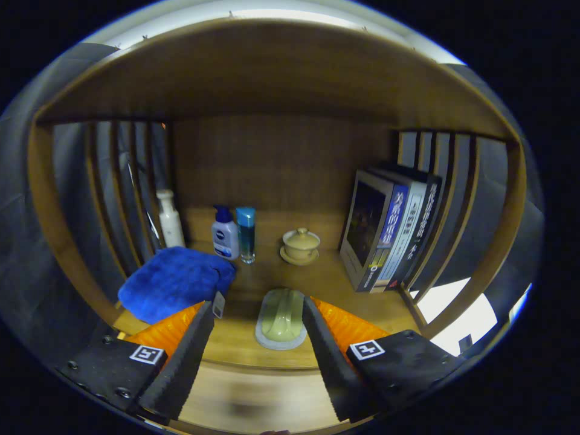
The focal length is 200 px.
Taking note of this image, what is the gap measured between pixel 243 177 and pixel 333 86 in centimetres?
31.9

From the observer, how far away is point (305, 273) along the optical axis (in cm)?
42.8

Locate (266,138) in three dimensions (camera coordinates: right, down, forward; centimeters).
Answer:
(-4.6, -20.6, 41.5)

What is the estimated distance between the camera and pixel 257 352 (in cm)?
22.2

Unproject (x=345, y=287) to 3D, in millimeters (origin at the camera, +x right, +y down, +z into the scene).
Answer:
(124, 167, 387)

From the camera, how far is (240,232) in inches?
16.34

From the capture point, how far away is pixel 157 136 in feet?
1.106

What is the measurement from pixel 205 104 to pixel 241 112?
101mm

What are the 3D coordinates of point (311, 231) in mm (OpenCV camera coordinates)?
(57, 42, 518)

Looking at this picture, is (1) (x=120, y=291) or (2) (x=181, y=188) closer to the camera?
(1) (x=120, y=291)

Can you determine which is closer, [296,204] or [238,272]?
[238,272]

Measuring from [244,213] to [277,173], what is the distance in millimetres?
140

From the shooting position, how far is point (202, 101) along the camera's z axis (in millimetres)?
250

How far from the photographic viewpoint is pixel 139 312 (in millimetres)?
209

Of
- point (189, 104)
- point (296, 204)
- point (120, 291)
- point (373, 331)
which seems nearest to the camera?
point (373, 331)

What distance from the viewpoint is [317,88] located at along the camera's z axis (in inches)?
8.30

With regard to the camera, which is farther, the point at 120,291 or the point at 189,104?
the point at 189,104

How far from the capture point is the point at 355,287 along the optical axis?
376mm

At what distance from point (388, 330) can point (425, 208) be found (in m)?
0.251

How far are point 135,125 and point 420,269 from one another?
634 mm

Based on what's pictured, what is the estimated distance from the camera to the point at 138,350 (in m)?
0.048

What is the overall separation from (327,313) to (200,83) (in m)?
0.302

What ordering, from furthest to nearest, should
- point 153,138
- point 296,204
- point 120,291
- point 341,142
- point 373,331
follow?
point 296,204, point 341,142, point 153,138, point 120,291, point 373,331
